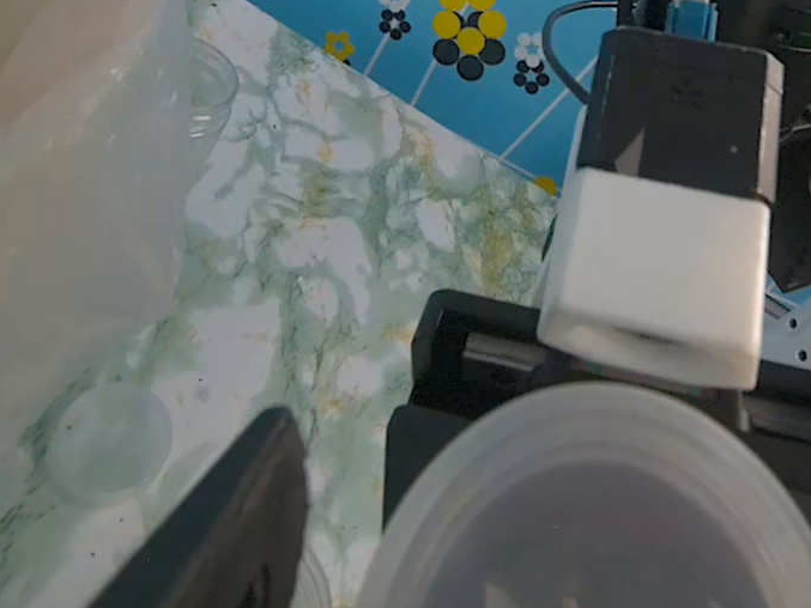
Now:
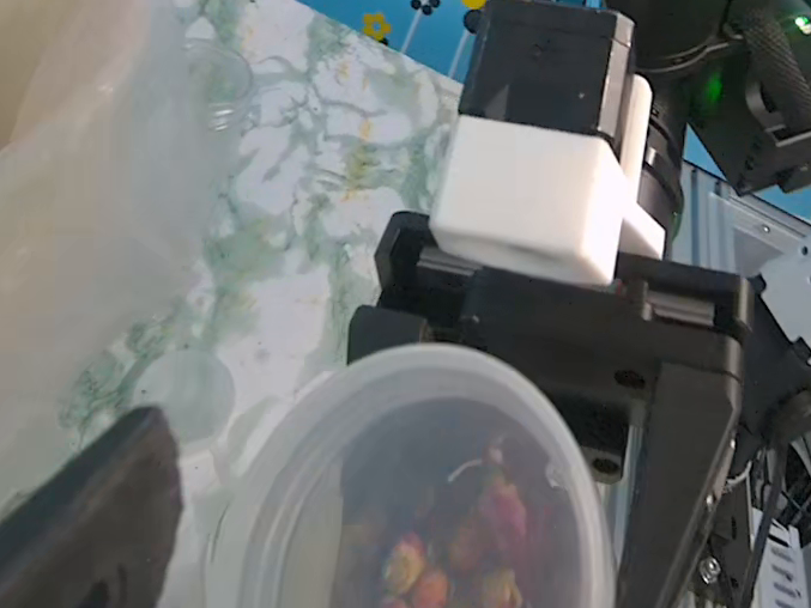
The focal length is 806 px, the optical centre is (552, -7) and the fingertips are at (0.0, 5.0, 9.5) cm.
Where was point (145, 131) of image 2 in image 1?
[148, 126]
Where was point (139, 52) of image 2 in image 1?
[149, 36]
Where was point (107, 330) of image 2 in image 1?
[83, 355]
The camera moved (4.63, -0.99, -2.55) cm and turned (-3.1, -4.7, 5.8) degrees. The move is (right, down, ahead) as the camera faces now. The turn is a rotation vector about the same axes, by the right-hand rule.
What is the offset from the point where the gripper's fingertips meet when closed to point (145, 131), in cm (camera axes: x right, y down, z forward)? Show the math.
Match in image 1: (148, 126)
Lens distortion: small
Corrected for the turn = (148, 126) rotated by (3.1, 4.7, -5.8) degrees = (243, 113)
Disparity in x = 243 - 145 = 98 px
Pixels from centre = 243 - 552 = -309 px
Depth = (focal length × move right - pixels from centre × move ahead) / disparity = (806 × 4.63 - (-309) × (-2.55)) / 98 = (3731.78 - 787.95) / 98 = 2943.83 / 98 = 30.0 cm
Right of the camera ≈ -15.2 cm
Down from the camera ≈ 4.8 cm
From the fingertips = (right, down, depth) - fingertips = (-15.2, 4.8, 30.0) - (0.0, 5.0, 9.5) = (-15.2, -0.2, 20.5) cm
Is that point where the fingertips would close? no
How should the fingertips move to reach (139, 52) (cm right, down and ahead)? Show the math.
Match in image 1: (149, 36)
Lens distortion: small
Corrected for the turn = (149, 36) rotated by (3.1, 4.7, -5.8) degrees = (233, 27)
Disparity in x = 233 - 139 = 94 px
Pixels from centre = 233 - 552 = -319 px
Depth = (focal length × move right - pixels from centre × move ahead) / disparity = (806 × 4.63 - (-319) × (-2.55)) / 94 = (3731.78 - 813.45) / 94 = 2918.33 / 94 = 31.0 cm
Right of the camera ≈ -15.9 cm
Down from the camera ≈ 2.1 cm
From the fingertips = (right, down, depth) - fingertips = (-15.9, 2.1, 31.0) - (0.0, 5.0, 9.5) = (-15.9, -2.9, 21.5) cm
Is that point where the fingertips would close? no
